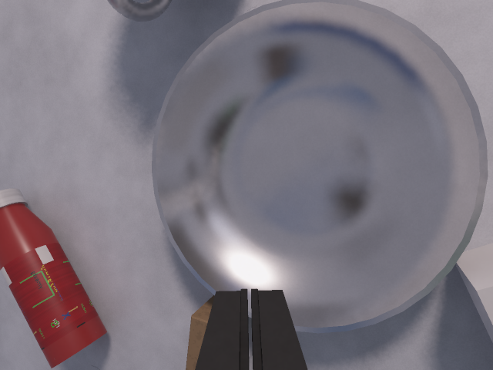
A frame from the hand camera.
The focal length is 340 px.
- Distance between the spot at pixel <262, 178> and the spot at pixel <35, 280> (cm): 18.4
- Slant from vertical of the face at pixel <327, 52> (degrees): 53
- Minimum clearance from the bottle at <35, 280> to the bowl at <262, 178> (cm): 11.0
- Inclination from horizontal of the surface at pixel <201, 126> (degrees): 39
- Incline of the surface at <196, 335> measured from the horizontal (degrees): 0
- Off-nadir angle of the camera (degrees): 21
